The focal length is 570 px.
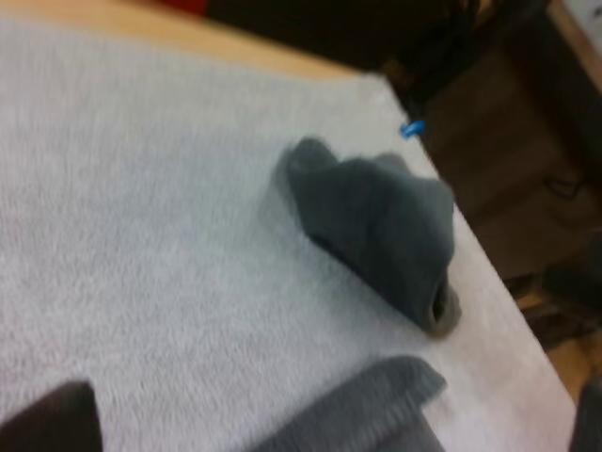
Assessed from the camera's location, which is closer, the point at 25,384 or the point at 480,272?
the point at 25,384

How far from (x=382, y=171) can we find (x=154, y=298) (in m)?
0.187

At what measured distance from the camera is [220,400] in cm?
26.9

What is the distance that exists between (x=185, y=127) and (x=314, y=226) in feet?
0.345

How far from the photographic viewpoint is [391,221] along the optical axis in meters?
0.401

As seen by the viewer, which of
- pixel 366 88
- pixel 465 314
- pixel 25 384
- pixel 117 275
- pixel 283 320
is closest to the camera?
pixel 25 384

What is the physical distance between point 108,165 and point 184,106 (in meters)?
0.081

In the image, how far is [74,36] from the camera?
320 mm

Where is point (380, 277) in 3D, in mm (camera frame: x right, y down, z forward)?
(48, 29, 408)

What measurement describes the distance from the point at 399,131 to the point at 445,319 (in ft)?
0.680

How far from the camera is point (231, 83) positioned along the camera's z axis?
0.404 metres

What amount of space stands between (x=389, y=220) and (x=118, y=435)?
23.4 centimetres

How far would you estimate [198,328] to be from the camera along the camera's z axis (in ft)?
0.923

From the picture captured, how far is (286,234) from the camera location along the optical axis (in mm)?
362

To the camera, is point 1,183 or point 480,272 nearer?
point 1,183

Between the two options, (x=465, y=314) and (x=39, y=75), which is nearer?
(x=39, y=75)

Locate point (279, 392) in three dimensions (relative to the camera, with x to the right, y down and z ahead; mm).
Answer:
(-17, 80, 295)

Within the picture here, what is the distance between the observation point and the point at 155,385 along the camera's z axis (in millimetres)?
251

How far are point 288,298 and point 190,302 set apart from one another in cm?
6.7

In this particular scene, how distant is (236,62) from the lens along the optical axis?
42.6 cm

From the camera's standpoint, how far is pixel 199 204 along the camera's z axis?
12.73 inches

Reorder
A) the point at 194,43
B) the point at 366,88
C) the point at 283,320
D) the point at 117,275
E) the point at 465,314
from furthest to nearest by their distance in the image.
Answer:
the point at 366,88, the point at 465,314, the point at 194,43, the point at 283,320, the point at 117,275

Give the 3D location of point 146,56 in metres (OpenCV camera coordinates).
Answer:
(-0.102, -0.110, 0.354)
